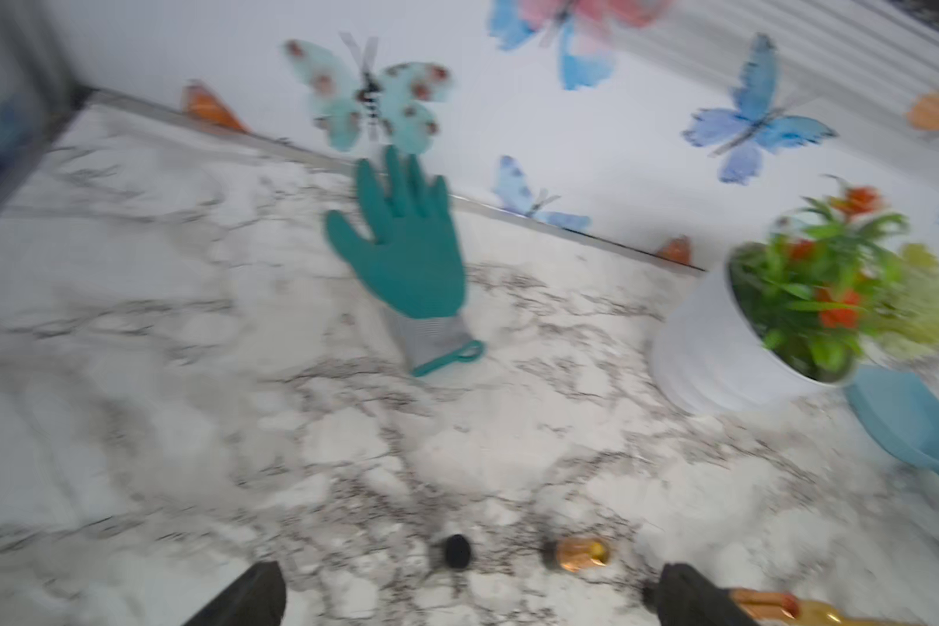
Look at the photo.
Query: gripper pushed 0.2 m where it points... still short of the gold tube located at x=580, y=555? Answer yes or no.
Result: No
Query: The gold tube located at x=580, y=555 on the left side of the tool? Answer yes or no.
Result: No
